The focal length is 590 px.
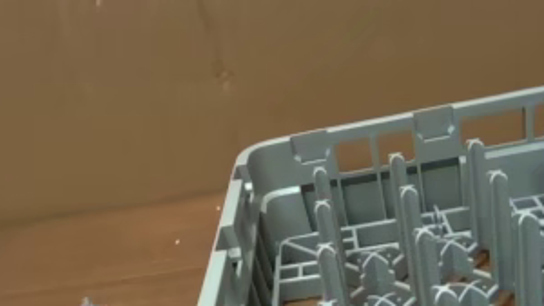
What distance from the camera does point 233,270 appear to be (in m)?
0.32

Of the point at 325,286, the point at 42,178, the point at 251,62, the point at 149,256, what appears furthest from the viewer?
the point at 42,178

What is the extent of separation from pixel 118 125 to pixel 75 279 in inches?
6.99

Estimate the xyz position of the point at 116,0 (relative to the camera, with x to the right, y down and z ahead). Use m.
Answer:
(-0.151, -0.147, 0.586)

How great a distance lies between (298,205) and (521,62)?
0.865ft

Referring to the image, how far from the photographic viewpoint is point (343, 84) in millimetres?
589

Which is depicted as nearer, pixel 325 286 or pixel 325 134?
pixel 325 286

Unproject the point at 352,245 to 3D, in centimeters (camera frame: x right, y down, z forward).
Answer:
(6.3, 7.3, 45.7)

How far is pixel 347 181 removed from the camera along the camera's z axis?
0.46 meters

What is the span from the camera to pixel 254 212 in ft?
1.37

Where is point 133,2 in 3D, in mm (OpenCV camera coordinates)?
(-135, -145, 585)

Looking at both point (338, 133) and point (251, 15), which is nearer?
point (338, 133)

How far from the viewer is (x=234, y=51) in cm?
59.1

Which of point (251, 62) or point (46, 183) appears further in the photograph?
point (46, 183)

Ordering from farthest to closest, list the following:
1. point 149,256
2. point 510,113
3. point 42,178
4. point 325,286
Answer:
point 42,178 > point 149,256 > point 510,113 > point 325,286

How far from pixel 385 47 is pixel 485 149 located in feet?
0.57

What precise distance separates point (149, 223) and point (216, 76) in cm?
17.0

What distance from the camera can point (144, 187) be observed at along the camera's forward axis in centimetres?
66.1

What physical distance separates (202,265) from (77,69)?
0.26 metres

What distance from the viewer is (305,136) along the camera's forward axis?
1.494 ft

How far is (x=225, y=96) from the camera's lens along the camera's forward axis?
609 millimetres

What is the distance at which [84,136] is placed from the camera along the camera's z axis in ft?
2.12

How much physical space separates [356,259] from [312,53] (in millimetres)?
227
